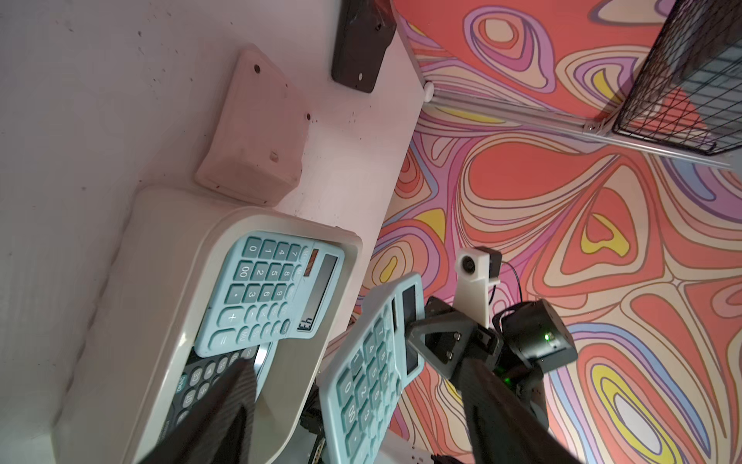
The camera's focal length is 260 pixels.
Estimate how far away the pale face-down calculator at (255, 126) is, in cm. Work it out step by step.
Real size ≈ 10.8 cm
Edge pixels: (220, 114), (305, 145)
Size in pixels = √((305 - 220)² + (145 - 114)²) = 90 px
Depth = focal length × real size / size in pixels = 260 × 10.8 / 90 = 31.2 cm
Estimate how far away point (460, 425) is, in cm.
74.1
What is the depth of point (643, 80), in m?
0.276
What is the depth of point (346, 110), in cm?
45.2
